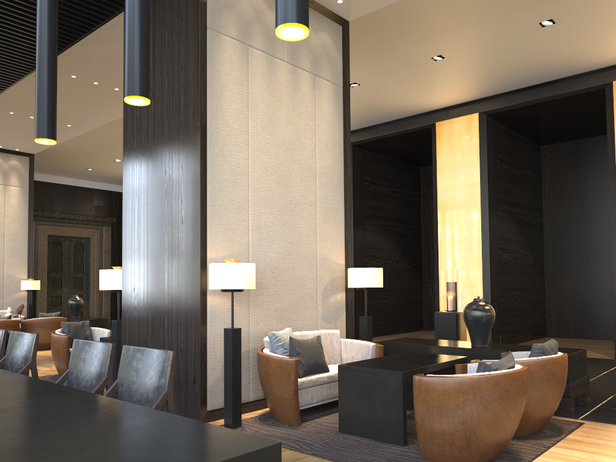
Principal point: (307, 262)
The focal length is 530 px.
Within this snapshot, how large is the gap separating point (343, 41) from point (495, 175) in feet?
15.5

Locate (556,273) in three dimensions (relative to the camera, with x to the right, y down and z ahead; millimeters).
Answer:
(5260, 230, 11260)

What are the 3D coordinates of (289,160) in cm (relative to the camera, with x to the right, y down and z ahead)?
(-18, -102, 535)

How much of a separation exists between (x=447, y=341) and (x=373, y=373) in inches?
81.4

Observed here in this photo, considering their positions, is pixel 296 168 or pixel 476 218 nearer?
pixel 296 168

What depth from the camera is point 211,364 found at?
14.8ft

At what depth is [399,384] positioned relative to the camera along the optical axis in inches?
148

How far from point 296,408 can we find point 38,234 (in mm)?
13188

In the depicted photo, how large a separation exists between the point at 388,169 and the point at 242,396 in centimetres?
870

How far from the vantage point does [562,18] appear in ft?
21.5

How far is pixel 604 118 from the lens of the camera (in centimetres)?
964

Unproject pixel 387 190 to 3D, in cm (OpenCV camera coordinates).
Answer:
(184, -166, 1232)

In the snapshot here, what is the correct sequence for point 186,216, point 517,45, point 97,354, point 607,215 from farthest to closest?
1. point 607,215
2. point 517,45
3. point 186,216
4. point 97,354

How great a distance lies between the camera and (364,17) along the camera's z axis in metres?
6.49

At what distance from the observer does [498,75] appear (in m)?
8.32

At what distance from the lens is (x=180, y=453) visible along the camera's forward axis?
1374 mm

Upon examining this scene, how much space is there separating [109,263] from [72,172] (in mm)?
3027

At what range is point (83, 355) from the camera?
3.15 m

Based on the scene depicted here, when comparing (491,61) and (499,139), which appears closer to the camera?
(491,61)

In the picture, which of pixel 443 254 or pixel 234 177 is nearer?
pixel 234 177

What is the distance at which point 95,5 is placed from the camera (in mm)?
5339

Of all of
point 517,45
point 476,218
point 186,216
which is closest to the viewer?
point 186,216

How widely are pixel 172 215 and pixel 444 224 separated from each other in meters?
6.30
